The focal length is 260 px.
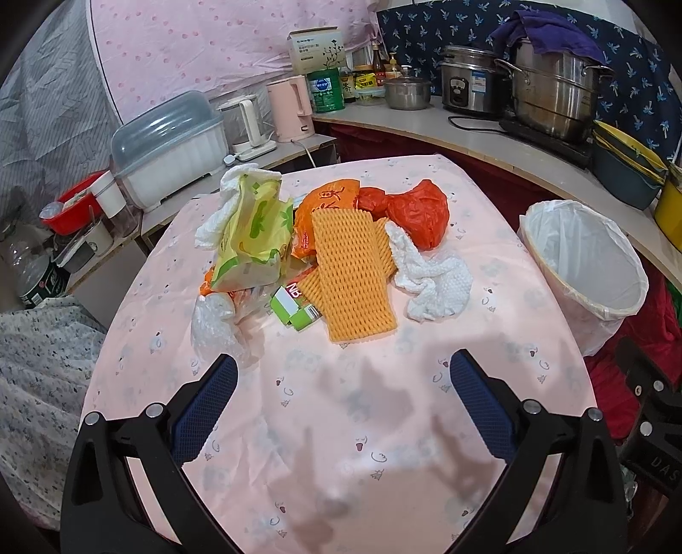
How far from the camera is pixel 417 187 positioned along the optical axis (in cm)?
32.7

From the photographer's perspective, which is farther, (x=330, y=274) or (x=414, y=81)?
(x=414, y=81)

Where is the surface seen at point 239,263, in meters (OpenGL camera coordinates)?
(-0.097, 0.012, -0.235)

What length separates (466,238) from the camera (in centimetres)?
33.0

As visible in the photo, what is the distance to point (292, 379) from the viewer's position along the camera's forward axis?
23.4 centimetres

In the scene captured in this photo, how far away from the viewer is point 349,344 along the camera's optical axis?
25.3cm

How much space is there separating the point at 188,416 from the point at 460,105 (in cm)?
98.3

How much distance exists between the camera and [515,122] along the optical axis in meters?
0.511

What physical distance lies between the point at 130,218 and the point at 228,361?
0.822m

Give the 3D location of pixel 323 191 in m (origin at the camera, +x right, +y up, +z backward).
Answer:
(-0.024, 0.111, -0.329)

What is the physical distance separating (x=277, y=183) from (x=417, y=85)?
2.476ft

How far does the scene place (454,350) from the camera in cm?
22.8

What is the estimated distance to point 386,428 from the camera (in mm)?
189

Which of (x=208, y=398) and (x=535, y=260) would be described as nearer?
(x=208, y=398)

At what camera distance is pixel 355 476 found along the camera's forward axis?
164 millimetres

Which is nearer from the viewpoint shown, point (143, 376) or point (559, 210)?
point (143, 376)

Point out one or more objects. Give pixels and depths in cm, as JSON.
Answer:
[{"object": "pink table", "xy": [341, 426], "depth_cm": 19.6}]

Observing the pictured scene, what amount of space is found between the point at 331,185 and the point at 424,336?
22.1 cm
